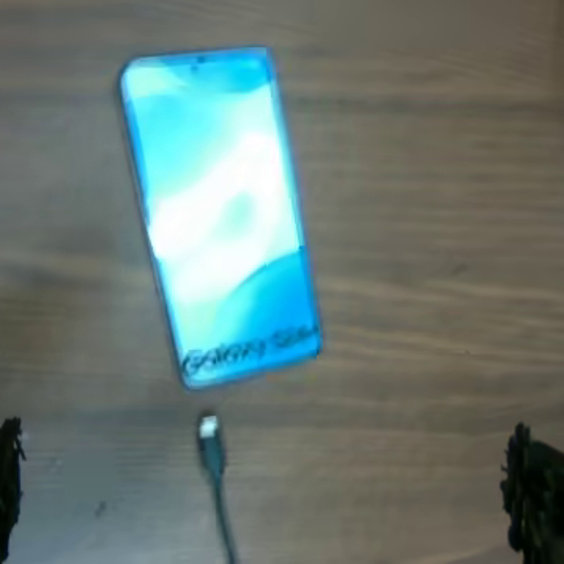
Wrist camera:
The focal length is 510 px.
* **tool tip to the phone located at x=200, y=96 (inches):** 7.7
